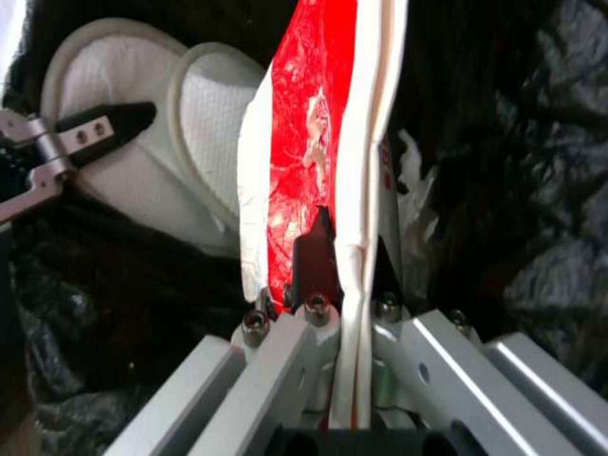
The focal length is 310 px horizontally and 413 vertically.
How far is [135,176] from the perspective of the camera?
20.7cm

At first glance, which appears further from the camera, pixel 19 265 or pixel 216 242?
pixel 216 242

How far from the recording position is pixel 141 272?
0.210 metres

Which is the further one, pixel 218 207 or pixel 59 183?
pixel 218 207

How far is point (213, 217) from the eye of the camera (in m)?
0.237

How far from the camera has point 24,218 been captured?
0.563 feet

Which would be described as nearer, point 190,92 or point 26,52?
point 26,52

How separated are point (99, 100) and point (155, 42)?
0.149ft

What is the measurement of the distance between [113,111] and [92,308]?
3.58 inches

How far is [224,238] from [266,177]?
3.95 inches

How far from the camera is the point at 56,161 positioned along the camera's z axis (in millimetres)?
172

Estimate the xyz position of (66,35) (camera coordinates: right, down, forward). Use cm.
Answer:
(-13.8, -8.1, 17.7)

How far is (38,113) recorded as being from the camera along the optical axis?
0.582 ft

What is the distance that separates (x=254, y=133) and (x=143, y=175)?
95 millimetres

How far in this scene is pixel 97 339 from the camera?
17.7 centimetres

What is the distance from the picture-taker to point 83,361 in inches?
6.59

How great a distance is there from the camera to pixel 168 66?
0.209 metres

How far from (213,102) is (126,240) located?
0.093 metres

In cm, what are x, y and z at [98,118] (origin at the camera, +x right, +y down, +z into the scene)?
(-12.6, -4.8, 18.6)

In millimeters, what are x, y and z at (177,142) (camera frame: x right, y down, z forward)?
(-88, -42, 211)

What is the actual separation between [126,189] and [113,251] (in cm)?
3.2
